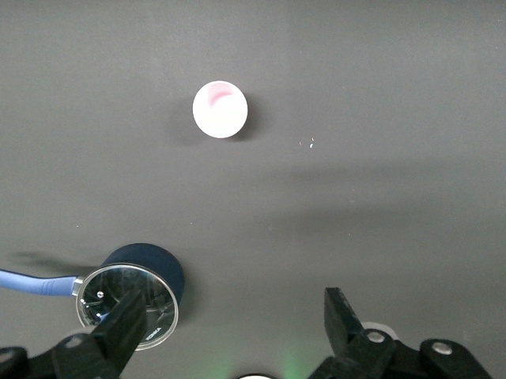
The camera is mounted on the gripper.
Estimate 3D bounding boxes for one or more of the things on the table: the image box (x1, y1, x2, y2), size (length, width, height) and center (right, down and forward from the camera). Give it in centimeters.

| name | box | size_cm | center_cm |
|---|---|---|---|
| white ball | [193, 81, 247, 138] | [7.7, 7.5, 7.4] | [-4.7, -12.2, 46.6] |

